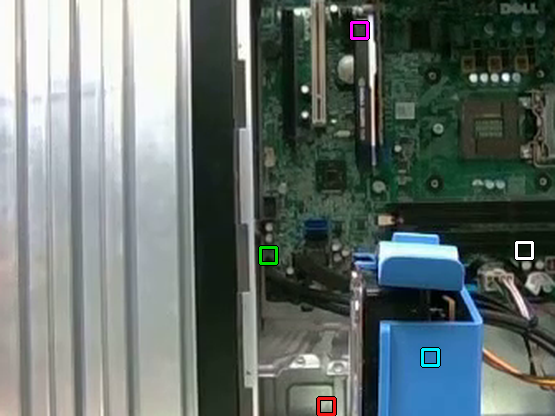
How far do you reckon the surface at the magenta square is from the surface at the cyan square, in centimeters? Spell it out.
thirty centimetres
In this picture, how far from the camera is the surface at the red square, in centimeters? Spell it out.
forty-six centimetres
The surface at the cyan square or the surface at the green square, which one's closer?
the surface at the cyan square
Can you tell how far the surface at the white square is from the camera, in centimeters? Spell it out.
forty-three centimetres
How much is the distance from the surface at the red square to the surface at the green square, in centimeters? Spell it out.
twelve centimetres
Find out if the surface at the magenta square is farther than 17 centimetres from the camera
yes
